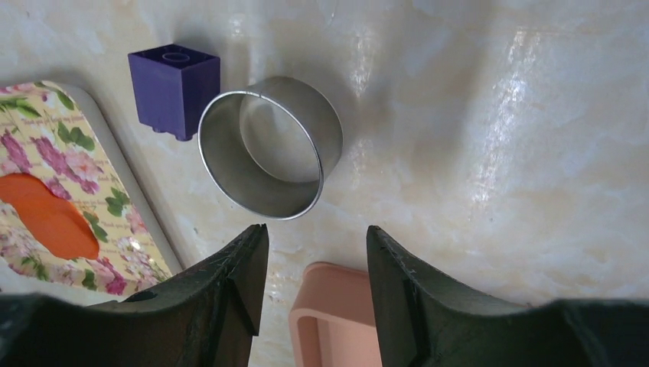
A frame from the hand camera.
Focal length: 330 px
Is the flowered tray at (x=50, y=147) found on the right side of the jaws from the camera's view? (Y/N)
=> N
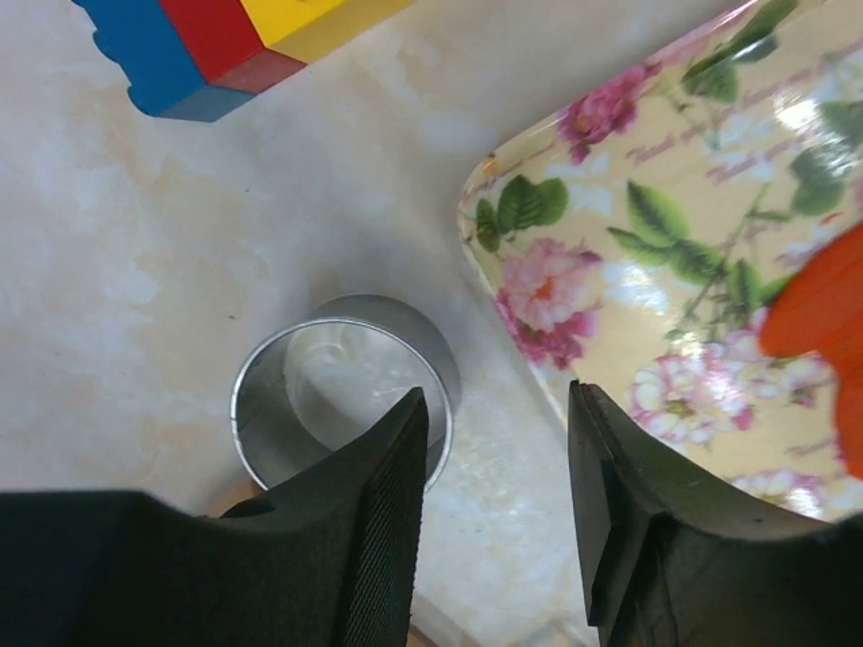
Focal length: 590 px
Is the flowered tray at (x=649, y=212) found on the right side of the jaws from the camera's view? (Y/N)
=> Y
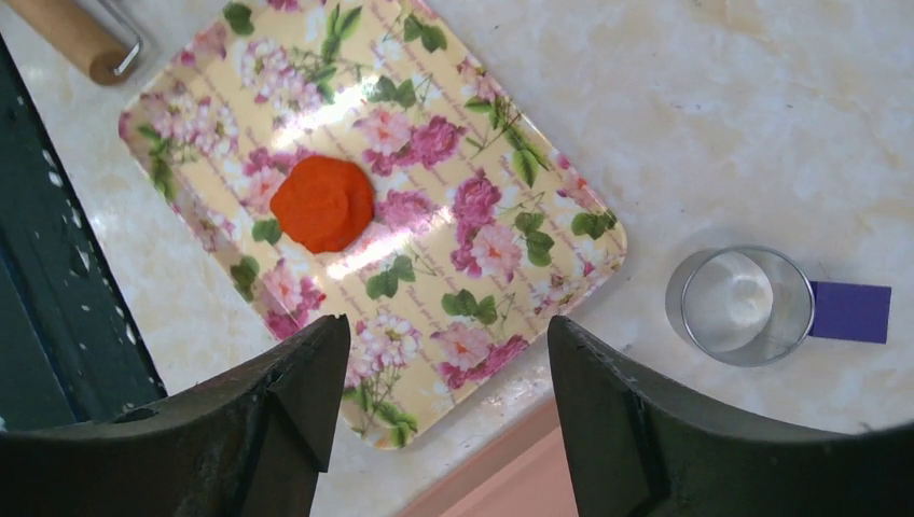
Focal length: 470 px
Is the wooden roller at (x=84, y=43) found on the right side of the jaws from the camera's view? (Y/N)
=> N
